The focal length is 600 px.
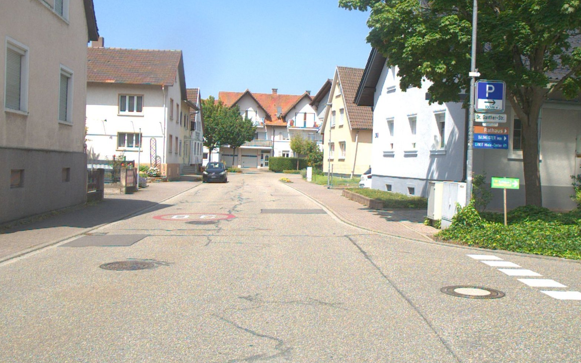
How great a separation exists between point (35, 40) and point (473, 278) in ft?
38.0

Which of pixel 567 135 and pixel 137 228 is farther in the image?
pixel 567 135

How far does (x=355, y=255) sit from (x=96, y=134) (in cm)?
3377

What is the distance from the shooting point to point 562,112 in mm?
20938

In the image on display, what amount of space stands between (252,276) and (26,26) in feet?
30.3

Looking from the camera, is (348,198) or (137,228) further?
(348,198)

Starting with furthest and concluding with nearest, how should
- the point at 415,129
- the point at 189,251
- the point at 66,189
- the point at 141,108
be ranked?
1. the point at 141,108
2. the point at 415,129
3. the point at 66,189
4. the point at 189,251

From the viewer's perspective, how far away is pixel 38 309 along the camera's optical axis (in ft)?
20.7

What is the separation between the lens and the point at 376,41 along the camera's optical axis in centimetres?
1564

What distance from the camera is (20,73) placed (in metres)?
13.9

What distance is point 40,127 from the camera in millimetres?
14965

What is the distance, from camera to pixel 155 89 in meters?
40.6

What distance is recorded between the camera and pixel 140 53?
44.0m

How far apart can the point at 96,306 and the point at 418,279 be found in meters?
4.17

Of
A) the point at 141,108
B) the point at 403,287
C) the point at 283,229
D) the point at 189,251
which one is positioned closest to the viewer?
the point at 403,287

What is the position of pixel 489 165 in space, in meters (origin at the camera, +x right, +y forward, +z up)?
(6.74, 20.35, 0.51)

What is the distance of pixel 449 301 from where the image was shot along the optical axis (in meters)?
6.91

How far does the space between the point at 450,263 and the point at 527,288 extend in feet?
5.92

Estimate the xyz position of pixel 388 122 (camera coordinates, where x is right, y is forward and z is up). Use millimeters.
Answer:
(4384, 26816, 2531)

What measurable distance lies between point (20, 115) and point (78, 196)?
208 inches

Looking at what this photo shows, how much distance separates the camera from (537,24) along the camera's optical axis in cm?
1157

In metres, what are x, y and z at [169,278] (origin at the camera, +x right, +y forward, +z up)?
(-1.61, 7.97, -1.24)

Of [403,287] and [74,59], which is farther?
[74,59]
